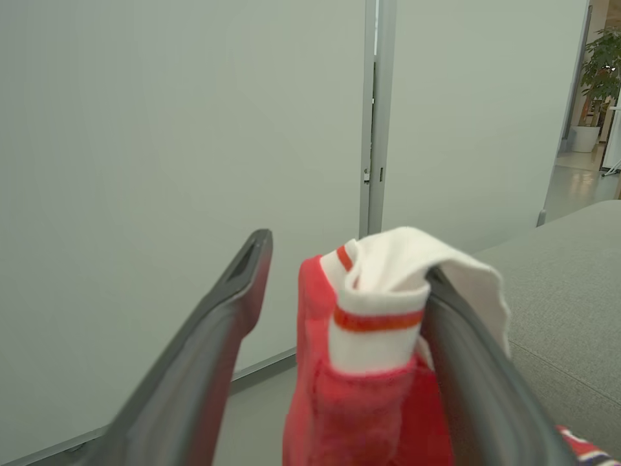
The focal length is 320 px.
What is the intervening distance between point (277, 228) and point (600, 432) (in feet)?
1.866

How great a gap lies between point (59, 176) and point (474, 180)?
104.0cm

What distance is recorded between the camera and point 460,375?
0.067 meters

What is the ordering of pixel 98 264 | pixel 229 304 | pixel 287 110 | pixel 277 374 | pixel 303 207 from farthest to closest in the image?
1. pixel 277 374
2. pixel 303 207
3. pixel 287 110
4. pixel 98 264
5. pixel 229 304

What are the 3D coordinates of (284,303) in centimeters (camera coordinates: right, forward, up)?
(-5.7, 73.8, -16.2)

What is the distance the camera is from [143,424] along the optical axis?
2.14 inches

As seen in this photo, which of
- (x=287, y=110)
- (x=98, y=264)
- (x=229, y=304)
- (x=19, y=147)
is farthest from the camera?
(x=287, y=110)

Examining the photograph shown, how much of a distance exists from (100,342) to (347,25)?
0.741m

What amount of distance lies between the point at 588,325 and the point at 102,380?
785mm

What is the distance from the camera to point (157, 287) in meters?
0.575

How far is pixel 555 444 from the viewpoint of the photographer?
5.0 cm

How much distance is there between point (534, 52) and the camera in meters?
0.942

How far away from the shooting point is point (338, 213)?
0.742 m

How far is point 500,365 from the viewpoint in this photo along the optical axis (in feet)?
0.212

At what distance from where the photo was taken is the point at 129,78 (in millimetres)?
452

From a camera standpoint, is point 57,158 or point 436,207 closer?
point 57,158

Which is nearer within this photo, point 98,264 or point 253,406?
point 98,264

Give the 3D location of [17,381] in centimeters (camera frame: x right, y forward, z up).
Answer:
(-46.5, 50.4, -23.6)

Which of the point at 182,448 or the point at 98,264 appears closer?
the point at 182,448

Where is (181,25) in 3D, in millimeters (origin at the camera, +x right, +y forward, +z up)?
(-192, 462, 310)

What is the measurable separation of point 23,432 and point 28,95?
543 millimetres

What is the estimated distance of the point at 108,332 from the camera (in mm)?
555

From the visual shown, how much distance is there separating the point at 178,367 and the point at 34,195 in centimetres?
52.7
